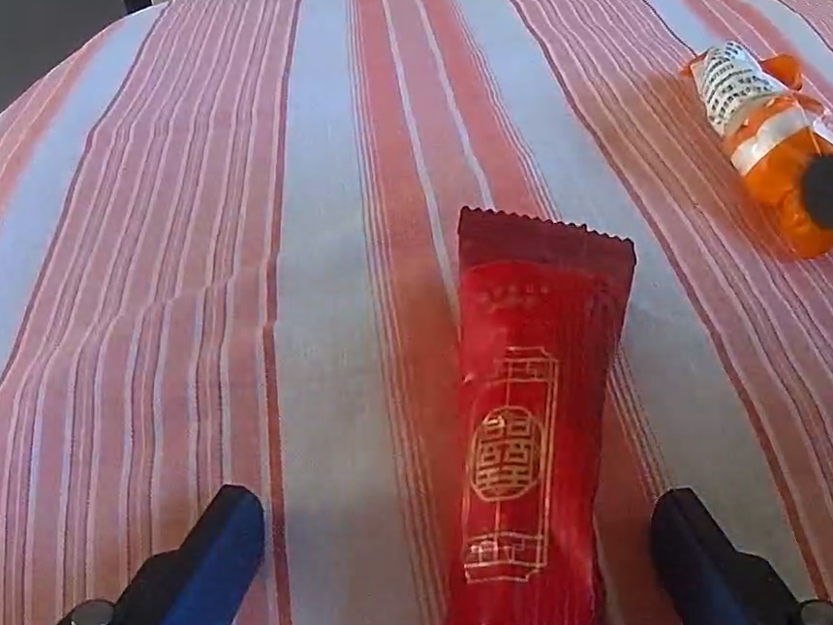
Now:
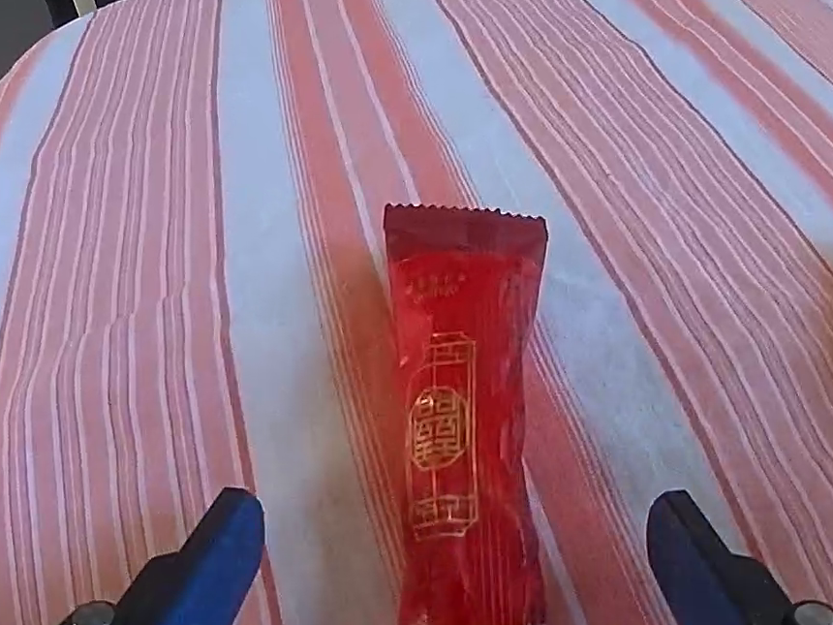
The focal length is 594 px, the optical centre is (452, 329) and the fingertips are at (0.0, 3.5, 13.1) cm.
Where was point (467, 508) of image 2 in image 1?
[533, 549]
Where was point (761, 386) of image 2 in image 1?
out of view
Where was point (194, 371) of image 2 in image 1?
[230, 365]
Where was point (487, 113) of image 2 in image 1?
[572, 134]
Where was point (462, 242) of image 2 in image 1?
[545, 254]
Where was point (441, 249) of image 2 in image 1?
[522, 258]
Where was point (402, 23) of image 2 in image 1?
[485, 38]
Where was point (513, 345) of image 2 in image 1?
[596, 371]
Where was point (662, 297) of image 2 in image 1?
[750, 339]
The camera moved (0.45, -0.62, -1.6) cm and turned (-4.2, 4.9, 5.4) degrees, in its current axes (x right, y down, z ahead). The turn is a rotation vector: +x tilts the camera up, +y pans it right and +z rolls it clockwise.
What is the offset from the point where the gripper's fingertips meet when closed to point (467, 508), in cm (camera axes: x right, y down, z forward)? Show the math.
Match in image 1: (533, 549)
Lens distortion: too large to triangulate
Depth by eye ≈ 11.3 cm
Right of the camera = (x − centre x) × depth ÷ focal length = (467 − 452) × 11.3 ÷ 594 = 0.3 cm
Down from the camera = (y − centre y) × depth ÷ focal length = (508 − 329) × 11.3 ÷ 594 = 3.4 cm
Offset = (right, down, depth) − fingertips = (0.3, 3.4, 11.3) − (0.0, 3.5, 13.1) = (0.3, -0.1, -1.8) cm
Would closing now pinch that exact spot? yes
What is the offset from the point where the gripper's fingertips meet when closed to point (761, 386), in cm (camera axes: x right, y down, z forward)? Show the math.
Match in image 1: out of view, so can't triangulate
Depth by eye ≈ 15.0 cm
Right of the camera ≈ 8.7 cm
Down from the camera ≈ 1.6 cm
Offset = (right, down, depth) − fingertips = (8.7, 1.6, 15.0) − (0.0, 3.5, 13.1) = (8.7, -1.9, 1.9) cm
Would closing now pinch that exact spot? no
